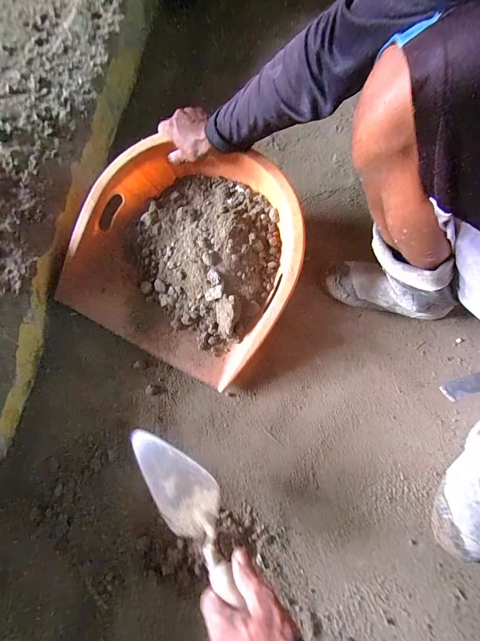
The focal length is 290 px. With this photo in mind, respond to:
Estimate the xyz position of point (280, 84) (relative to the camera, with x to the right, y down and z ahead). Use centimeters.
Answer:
(5.3, -30.3, 38.0)

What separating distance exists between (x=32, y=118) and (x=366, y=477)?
954mm

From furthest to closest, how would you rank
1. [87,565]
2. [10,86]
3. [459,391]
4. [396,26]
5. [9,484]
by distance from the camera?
1. [10,86]
2. [9,484]
3. [87,565]
4. [459,391]
5. [396,26]

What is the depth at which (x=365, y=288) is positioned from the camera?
1.878 feet

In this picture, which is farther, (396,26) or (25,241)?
(25,241)

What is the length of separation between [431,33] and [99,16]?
924 millimetres

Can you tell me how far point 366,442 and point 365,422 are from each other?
34mm

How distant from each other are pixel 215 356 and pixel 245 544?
303 millimetres

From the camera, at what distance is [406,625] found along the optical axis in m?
0.43

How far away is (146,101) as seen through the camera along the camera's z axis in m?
0.78

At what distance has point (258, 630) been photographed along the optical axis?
0.28 metres

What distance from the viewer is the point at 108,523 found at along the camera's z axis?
463 mm

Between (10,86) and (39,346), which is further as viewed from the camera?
(10,86)

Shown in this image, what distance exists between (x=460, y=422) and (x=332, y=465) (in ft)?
0.83

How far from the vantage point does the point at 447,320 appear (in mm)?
604

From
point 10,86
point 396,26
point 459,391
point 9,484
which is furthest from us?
point 10,86

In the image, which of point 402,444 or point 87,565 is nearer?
point 87,565

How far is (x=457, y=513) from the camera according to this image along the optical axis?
45.4cm

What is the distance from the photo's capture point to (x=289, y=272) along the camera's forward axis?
0.51 m

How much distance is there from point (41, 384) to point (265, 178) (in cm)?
56.0

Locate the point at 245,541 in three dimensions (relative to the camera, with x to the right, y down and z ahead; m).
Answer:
(0.009, 0.345, 0.460)

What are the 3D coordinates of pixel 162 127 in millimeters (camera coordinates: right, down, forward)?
(-148, -367, 560)

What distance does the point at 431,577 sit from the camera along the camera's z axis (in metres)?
0.46
